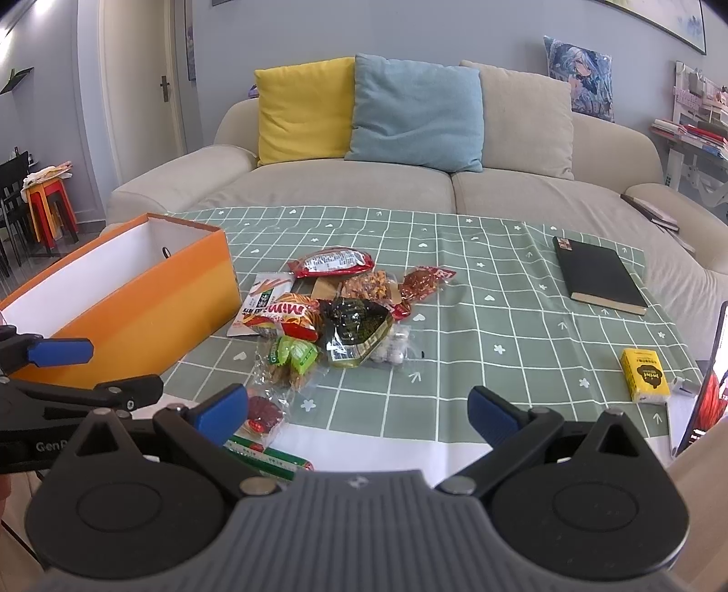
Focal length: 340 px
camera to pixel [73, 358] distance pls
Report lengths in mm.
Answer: 174
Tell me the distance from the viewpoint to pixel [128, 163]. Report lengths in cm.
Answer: 199.6
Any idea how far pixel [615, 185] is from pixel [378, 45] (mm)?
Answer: 1118
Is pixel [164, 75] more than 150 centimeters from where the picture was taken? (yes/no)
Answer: Yes
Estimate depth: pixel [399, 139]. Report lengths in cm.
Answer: 98.1
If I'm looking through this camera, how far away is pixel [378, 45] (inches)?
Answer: 43.9
